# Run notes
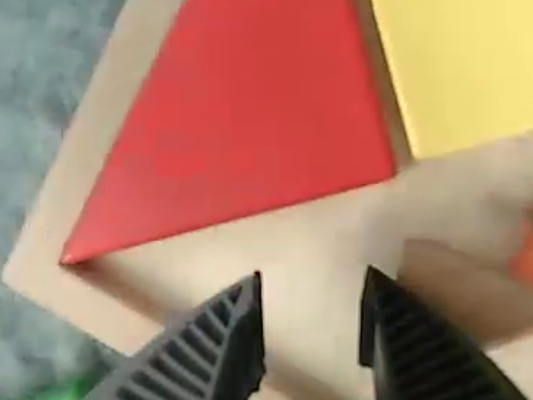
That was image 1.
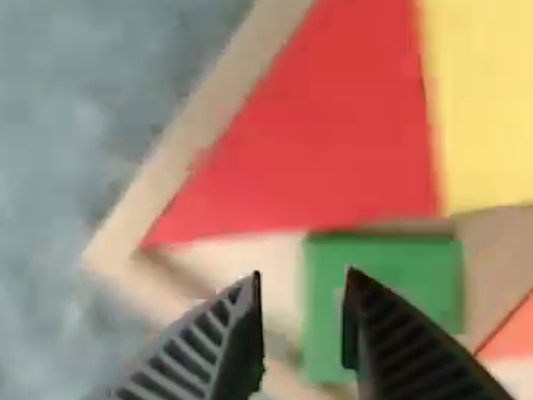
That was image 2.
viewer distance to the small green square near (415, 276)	15 cm
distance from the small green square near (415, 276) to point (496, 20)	6 cm
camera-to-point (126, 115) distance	16 cm
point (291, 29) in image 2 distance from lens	14 cm
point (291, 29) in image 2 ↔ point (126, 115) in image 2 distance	4 cm
